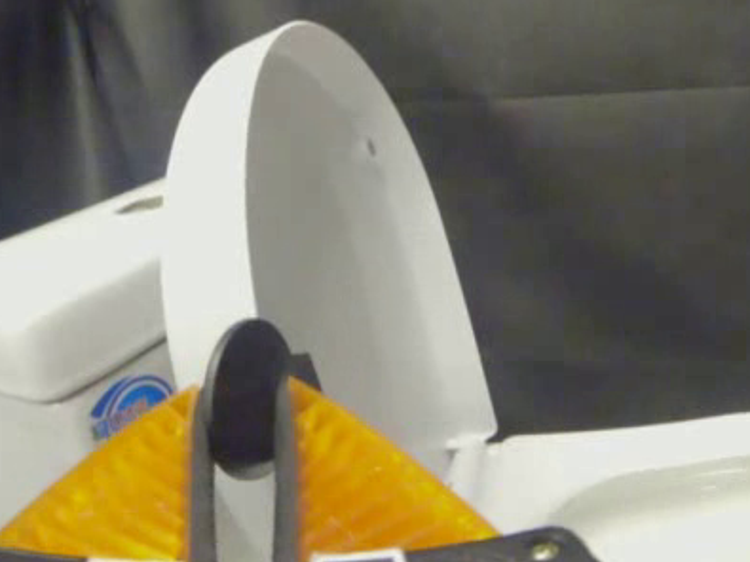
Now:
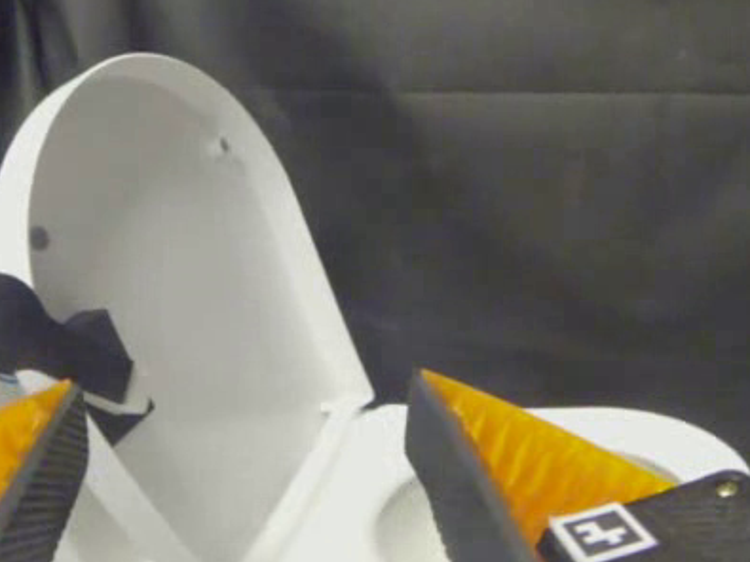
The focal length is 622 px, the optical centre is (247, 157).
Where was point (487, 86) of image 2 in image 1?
[585, 86]
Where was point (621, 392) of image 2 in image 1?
[720, 396]
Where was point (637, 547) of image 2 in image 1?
on the gripper
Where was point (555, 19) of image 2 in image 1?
[649, 13]
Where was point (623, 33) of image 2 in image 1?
[716, 24]
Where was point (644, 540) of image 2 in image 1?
on the gripper
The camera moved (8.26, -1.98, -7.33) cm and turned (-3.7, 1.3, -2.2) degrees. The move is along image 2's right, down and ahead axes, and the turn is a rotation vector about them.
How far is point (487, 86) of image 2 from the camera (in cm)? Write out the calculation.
Match in image 1: (585, 86)
Lens distortion: too large to triangulate
Depth by eye ≈ 68.3 cm
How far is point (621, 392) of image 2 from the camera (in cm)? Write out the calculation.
Match in image 1: (720, 396)
Lens distortion: too large to triangulate
Depth by eye ≈ 67.7 cm
